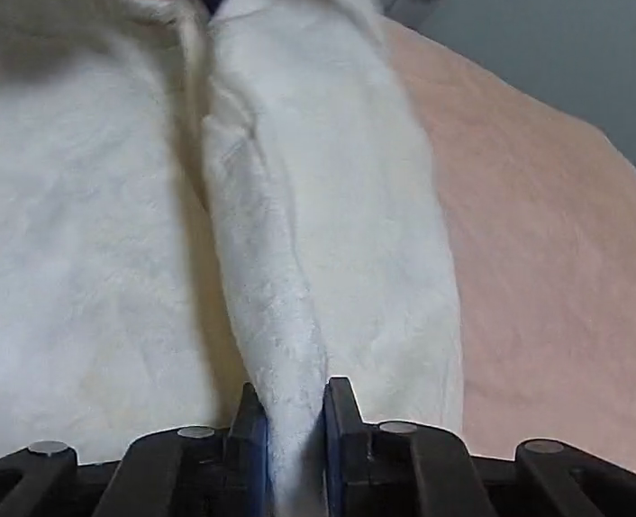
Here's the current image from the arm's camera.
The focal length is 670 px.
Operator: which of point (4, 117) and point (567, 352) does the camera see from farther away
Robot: Given point (4, 117) and point (567, 352), the farther one from the lens is point (567, 352).
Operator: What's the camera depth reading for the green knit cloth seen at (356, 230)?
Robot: I'd need a view that shows the green knit cloth, and this one doesn't.
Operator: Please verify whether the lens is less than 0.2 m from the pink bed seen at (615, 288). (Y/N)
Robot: N
